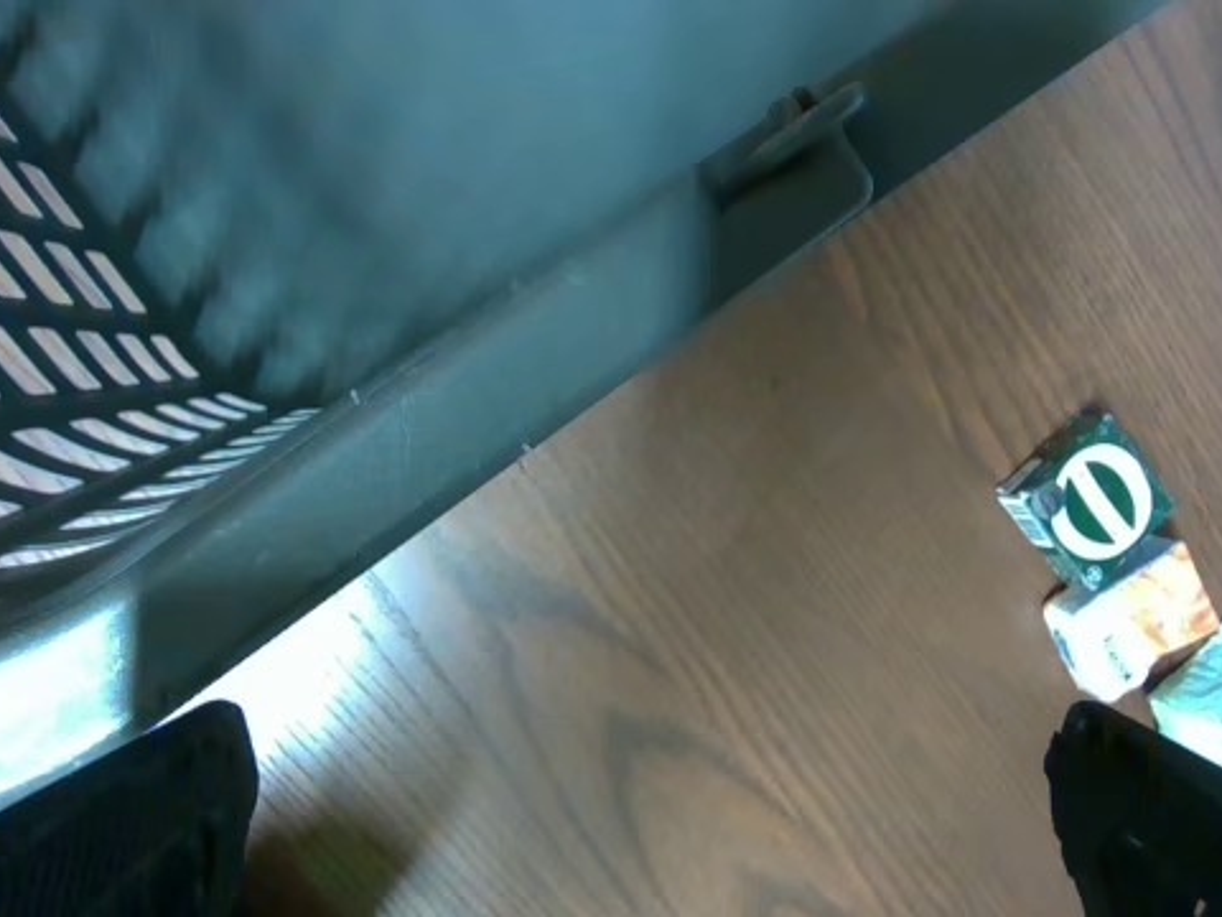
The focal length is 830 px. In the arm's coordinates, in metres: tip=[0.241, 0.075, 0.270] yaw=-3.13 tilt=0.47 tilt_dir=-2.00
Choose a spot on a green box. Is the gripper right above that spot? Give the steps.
Green box: at (1083, 495)
Spot straight below the gripper: (507, 514)
Error right in the image ≈ 0.273 m
Error up in the image ≈ 0.009 m
Image right, in the arm's axes = (cos(yaw), sin(yaw)) = (cos(-3.13), sin(-3.13)) = (-1.000, -0.012)
Image up, in the arm's axes = (-sin(yaw), cos(yaw)) = (0.012, -1.000)
Move = error right · image right + error up · image up = 0.273 · (-1.000, -0.012) + 0.009 · (0.012, -1.000) = (-0.273, -0.012) m
Target = tip + move = (0.241, 0.075) + (-0.273, -0.012) = (-0.032, 0.063) m
Length of the move = √((-0.273)² + (-0.012)²) = 0.273 m
Lined up (within 0.02 m)? 0.273 ≥ 0.02, so no
